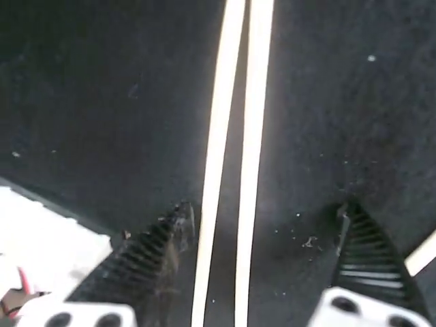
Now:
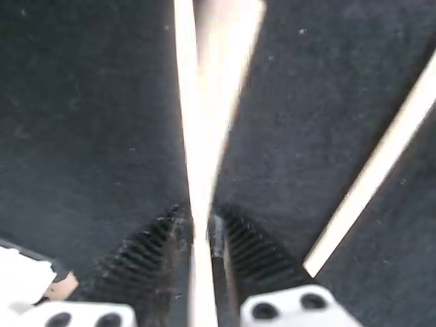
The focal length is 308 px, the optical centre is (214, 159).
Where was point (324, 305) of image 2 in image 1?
on the gripper
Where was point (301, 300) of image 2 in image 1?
on the gripper
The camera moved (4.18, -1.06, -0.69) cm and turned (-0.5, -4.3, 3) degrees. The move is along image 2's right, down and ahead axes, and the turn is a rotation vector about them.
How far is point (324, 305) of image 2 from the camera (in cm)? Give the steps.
Same point in image 1: it moves with the camera, so can't triangulate
Depth ≈ 7.4 cm
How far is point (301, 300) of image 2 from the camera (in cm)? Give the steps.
Same point in image 1: it moves with the camera, so can't triangulate
Depth ≈ 7.6 cm
